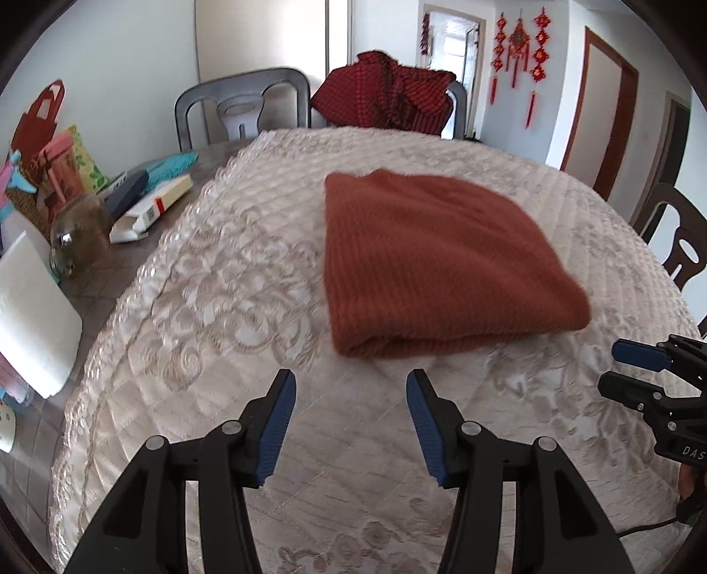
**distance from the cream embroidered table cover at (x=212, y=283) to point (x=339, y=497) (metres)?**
About 0.166 metres.

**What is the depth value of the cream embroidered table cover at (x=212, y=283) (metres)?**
About 0.186 metres.

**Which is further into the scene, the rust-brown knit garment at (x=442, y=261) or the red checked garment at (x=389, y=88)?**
The red checked garment.

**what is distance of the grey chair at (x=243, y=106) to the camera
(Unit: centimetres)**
About 56.7 centimetres.

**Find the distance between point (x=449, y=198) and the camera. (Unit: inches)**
About 8.4 inches.

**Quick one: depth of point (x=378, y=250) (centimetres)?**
About 14.6 centimetres.

